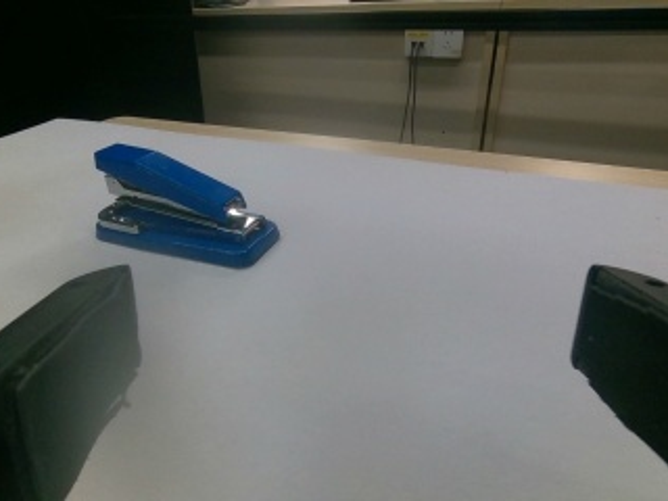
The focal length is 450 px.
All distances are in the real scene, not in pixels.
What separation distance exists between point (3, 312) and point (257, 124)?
1.51 m

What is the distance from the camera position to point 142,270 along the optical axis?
0.927 feet

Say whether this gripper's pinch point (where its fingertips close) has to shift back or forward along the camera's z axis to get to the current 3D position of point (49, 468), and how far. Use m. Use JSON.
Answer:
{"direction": "back", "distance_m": 0.054}

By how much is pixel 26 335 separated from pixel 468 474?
155 millimetres

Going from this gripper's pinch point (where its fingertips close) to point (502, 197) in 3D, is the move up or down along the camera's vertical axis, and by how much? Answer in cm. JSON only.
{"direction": "up", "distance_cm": 4.9}

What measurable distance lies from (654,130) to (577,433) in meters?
1.41

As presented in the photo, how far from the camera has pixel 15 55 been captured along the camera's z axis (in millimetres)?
853

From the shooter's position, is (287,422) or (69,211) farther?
(69,211)

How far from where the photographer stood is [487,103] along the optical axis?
4.588ft

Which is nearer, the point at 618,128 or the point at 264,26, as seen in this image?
the point at 618,128

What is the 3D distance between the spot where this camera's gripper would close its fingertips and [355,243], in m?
0.19

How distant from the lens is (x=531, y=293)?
9.96 inches

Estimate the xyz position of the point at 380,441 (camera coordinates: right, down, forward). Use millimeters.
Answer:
(18, 75, 177)

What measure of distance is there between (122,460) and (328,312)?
11.8 centimetres

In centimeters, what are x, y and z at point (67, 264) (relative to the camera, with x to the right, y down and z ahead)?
(-17.7, 0.9, 29.1)

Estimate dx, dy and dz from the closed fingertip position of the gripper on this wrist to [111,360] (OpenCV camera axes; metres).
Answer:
(-0.042, 0.011, -0.036)

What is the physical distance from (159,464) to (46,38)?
104.4 cm

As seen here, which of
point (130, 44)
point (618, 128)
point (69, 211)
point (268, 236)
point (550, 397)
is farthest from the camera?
point (618, 128)

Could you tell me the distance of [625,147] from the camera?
1.32 meters

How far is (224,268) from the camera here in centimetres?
28.3

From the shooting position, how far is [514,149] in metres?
1.44

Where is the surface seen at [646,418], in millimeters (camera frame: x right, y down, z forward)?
(51, 27, 76)

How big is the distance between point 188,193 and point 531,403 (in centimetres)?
22.4

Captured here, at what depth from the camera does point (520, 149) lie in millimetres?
1430

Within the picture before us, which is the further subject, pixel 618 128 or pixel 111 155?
pixel 618 128

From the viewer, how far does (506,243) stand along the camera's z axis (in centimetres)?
29.8

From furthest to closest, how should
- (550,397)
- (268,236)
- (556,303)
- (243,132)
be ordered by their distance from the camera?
(243,132), (268,236), (556,303), (550,397)
